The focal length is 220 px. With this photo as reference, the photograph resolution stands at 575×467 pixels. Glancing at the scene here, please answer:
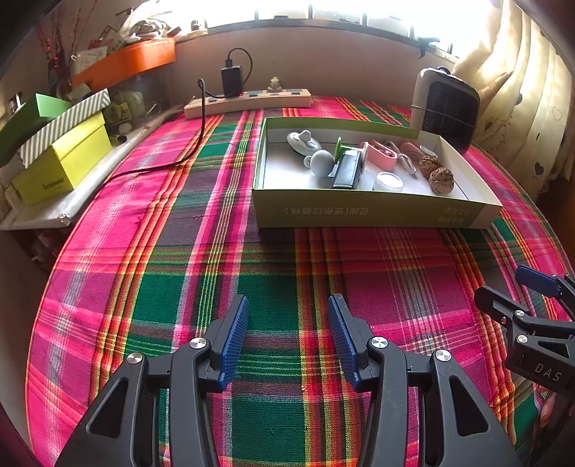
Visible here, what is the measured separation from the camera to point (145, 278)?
136 millimetres

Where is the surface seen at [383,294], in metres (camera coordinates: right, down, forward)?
(0.061, 0.032, 0.129)

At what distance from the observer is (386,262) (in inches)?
5.64

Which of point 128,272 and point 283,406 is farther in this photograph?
point 128,272

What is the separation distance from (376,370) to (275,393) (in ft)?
0.186

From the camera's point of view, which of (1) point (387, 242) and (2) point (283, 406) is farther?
(1) point (387, 242)

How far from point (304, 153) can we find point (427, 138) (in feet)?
0.592

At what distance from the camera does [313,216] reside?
153 mm

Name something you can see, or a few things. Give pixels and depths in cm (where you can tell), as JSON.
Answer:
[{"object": "small clear round jar", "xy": [388, 181]}, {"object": "power strip", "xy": [248, 101], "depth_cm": 35.2}, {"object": "shallow green-and-white cardboard box", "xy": [374, 212], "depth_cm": 14.9}, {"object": "pink clip", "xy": [383, 155], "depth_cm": 20.5}, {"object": "grey fan heater", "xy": [446, 108], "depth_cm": 21.7}]

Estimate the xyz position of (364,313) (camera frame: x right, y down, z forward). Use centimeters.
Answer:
(4.6, 4.1, 12.1)

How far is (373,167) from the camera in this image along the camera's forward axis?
21.8cm

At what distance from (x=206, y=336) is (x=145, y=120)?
0.547m

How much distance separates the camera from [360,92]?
46.6cm

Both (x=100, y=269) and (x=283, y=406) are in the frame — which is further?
(x=100, y=269)

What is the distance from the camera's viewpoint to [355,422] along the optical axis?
81 millimetres

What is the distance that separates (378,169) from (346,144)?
2.28 inches

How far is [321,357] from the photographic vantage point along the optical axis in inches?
4.16

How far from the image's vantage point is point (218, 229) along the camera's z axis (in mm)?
164
